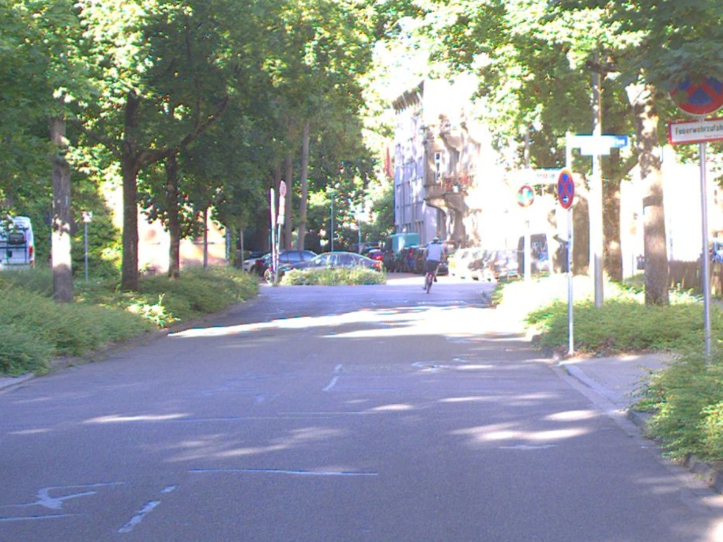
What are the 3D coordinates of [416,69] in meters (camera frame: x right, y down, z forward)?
(1.20, -4.34, 58.75)

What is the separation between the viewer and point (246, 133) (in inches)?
2802

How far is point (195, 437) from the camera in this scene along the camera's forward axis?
73.2ft

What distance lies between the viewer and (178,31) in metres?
59.5

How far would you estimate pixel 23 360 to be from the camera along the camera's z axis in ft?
117

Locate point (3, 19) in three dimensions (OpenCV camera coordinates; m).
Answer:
(-5.05, -3.53, 38.48)

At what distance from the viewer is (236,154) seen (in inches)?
2774

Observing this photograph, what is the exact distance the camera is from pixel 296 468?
742 inches

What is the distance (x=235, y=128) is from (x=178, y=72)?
456cm

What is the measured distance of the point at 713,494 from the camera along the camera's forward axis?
55.3ft

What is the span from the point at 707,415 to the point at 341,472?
9.29 ft

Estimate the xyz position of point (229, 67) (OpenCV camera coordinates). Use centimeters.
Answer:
(-288, -443, 5942)

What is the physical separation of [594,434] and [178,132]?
3916 centimetres

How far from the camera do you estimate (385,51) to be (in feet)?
194

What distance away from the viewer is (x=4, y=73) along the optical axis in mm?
38210
